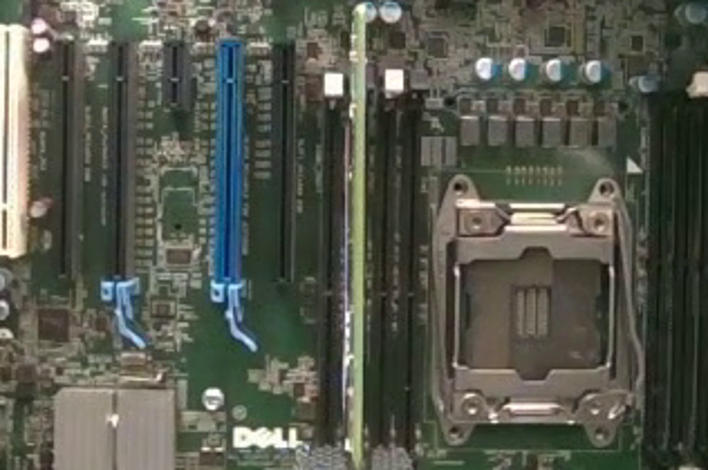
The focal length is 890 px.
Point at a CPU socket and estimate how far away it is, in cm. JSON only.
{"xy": [534, 314], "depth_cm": 33.5}
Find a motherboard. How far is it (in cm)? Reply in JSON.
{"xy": [281, 193], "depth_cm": 33.2}
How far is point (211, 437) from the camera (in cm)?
33.7
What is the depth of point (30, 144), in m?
0.34
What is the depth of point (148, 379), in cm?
33.5
